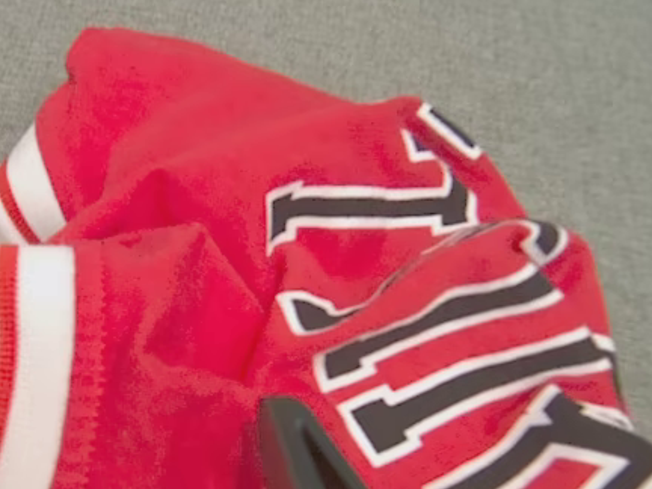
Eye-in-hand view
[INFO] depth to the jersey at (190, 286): 12.5 cm
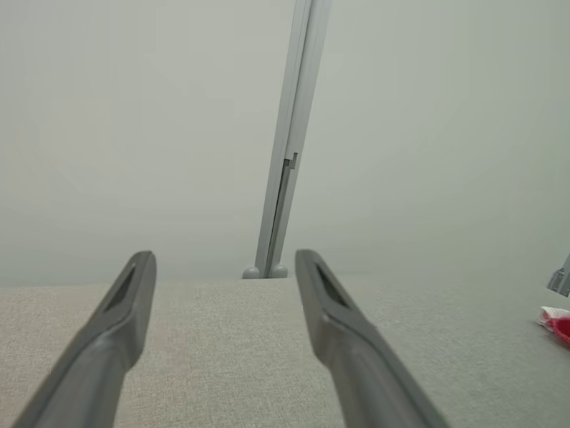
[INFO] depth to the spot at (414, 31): 75.1 cm
